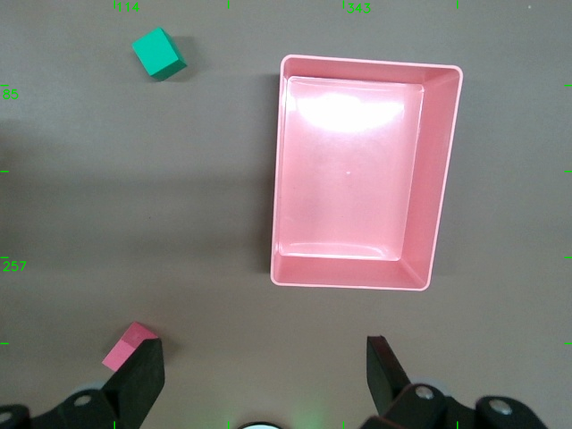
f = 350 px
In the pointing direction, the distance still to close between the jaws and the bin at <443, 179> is 342mm.
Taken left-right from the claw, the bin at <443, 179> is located 237mm to the right.
